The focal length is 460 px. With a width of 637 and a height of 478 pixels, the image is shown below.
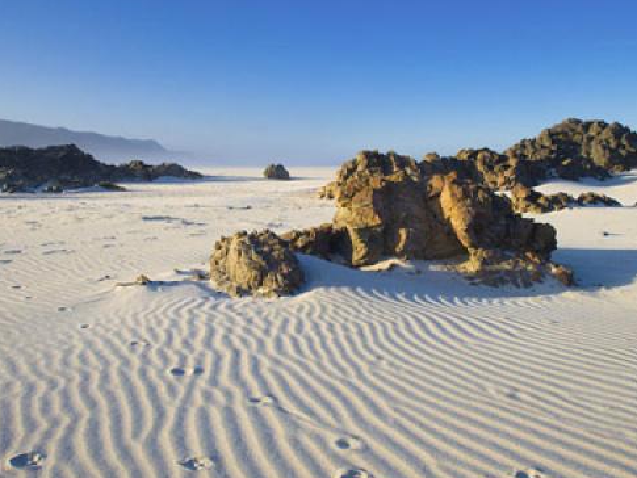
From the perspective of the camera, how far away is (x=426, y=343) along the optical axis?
16.0 feet

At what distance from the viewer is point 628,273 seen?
818 centimetres

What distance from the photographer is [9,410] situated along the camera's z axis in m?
3.41

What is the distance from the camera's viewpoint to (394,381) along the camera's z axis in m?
3.97

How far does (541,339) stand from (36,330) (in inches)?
218

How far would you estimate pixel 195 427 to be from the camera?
3.22 m

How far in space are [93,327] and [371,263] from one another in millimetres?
4315

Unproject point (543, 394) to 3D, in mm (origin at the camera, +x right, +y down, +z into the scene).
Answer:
(1782, 1227, 3755)

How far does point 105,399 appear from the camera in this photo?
142 inches

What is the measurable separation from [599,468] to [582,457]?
0.11 m

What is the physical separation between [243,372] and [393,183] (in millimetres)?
4989

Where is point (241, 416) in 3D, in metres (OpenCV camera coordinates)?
(-0.56, 1.27, 3.37)

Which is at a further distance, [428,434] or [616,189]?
[616,189]

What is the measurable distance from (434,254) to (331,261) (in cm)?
178

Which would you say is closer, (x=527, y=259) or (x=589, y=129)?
(x=527, y=259)

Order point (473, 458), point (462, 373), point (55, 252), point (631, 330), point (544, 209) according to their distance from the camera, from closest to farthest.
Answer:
point (473, 458) → point (462, 373) → point (631, 330) → point (55, 252) → point (544, 209)

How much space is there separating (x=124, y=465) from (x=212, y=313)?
2.88 meters

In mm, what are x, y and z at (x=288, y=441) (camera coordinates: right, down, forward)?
(-201, 1317, 3072)

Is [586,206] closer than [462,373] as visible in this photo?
No

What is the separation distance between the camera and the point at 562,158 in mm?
27046

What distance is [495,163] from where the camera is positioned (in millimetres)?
25505

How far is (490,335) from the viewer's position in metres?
5.14

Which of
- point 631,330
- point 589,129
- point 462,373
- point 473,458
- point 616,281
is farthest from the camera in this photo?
point 589,129
